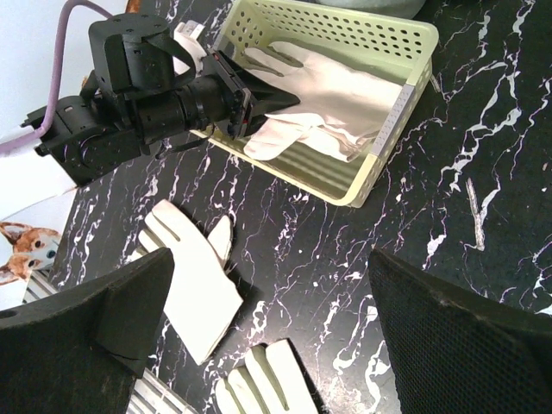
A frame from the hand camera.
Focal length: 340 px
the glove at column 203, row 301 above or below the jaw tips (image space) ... below
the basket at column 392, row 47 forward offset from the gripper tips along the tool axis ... 0.330 meters
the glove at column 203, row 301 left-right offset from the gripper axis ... 0.109 meters to the left
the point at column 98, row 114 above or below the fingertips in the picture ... above
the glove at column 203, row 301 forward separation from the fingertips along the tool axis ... 0.147 meters
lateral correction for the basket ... right
